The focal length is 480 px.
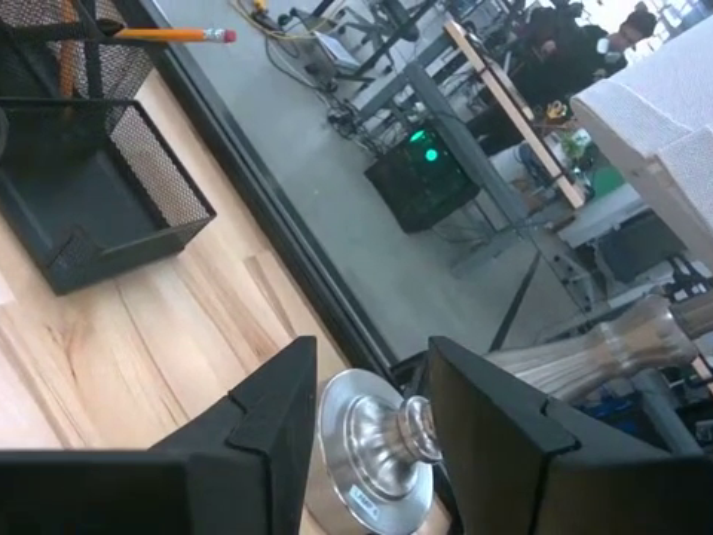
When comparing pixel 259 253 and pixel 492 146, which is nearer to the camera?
pixel 259 253

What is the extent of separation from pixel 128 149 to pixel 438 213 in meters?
2.552

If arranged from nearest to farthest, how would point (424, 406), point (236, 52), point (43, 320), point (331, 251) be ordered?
1. point (43, 320)
2. point (424, 406)
3. point (331, 251)
4. point (236, 52)

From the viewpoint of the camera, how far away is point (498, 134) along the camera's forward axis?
285.4 centimetres

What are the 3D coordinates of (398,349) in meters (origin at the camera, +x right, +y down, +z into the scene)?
(0.180, 0.358, 2.107)

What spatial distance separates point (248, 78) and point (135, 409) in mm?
2442

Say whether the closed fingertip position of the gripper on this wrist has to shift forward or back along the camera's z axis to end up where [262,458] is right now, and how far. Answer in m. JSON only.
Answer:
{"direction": "back", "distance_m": 0.053}

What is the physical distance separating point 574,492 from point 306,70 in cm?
323.0

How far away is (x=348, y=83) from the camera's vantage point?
3.220 metres

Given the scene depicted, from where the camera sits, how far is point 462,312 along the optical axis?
282.9 centimetres

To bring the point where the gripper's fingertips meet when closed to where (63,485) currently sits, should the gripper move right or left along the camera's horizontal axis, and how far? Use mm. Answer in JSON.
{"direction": "left", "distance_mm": 25}

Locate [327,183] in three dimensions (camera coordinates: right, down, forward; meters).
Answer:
(-0.152, -0.428, 2.460)

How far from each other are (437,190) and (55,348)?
2.581m

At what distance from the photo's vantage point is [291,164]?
2293 mm

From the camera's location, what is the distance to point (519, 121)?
2.628 m

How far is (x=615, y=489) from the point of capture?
1.92 inches

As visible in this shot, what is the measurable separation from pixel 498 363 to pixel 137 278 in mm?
246

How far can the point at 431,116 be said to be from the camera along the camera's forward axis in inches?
107.43

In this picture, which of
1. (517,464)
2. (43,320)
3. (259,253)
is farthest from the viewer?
(259,253)

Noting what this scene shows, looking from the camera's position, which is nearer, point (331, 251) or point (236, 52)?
point (331, 251)

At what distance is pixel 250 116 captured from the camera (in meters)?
2.244

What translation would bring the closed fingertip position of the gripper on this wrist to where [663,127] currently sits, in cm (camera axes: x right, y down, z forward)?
(10.3, -6.8, 6.4)

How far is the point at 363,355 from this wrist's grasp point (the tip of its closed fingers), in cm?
33.6

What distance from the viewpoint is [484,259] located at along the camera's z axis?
322.4 cm

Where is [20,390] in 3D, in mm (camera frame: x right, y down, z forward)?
(-172, 63, 233)

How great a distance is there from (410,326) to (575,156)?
1410mm

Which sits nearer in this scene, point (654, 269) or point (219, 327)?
point (219, 327)
